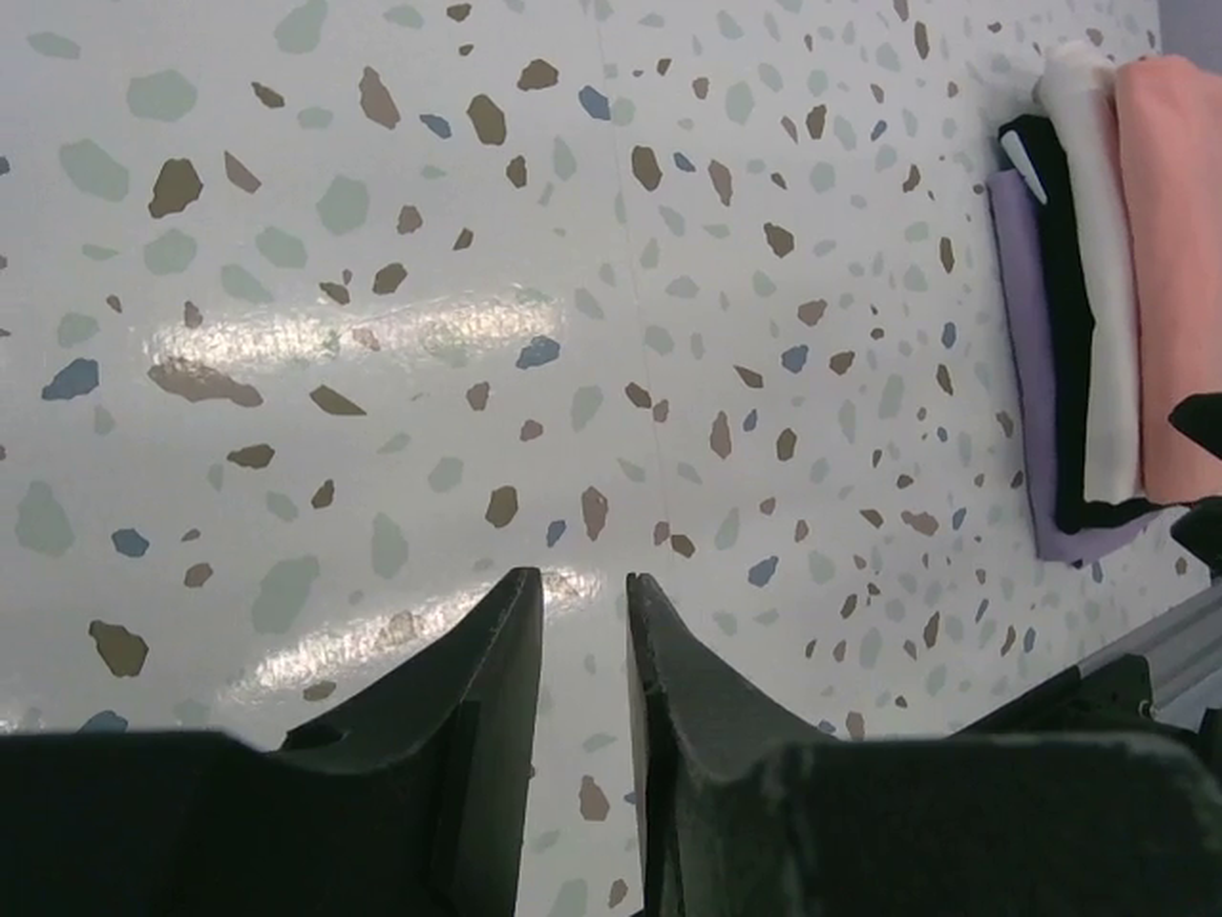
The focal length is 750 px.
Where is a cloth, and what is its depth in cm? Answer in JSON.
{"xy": [1169, 104], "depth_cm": 37.3}
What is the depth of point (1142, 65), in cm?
37.1
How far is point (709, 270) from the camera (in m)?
0.331
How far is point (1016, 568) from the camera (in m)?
0.450
